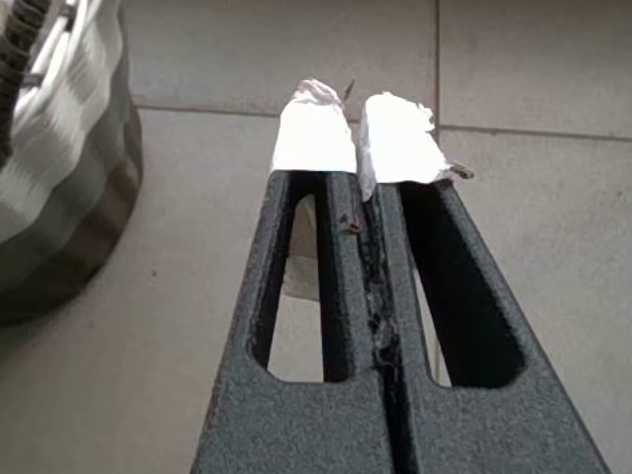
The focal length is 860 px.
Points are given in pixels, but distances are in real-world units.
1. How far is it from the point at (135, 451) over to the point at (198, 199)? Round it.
0.21 m.
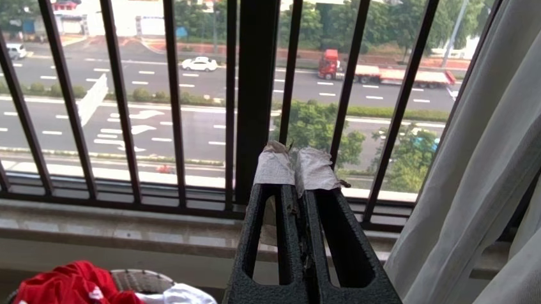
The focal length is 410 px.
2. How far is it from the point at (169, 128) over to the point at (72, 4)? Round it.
0.35 m.
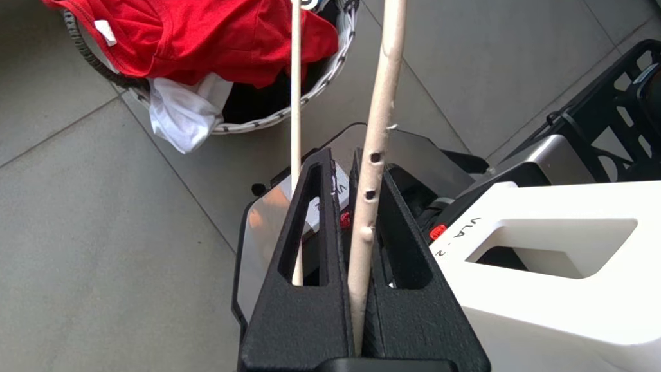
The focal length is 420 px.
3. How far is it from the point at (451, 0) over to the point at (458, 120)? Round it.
0.32 m.
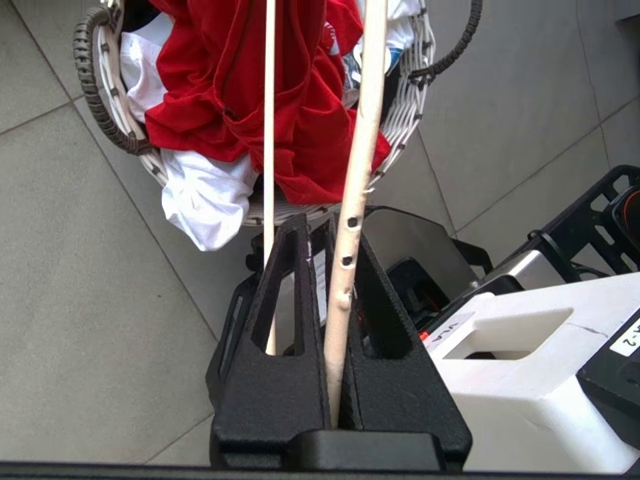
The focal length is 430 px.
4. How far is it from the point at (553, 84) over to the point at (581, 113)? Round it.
0.15 m.
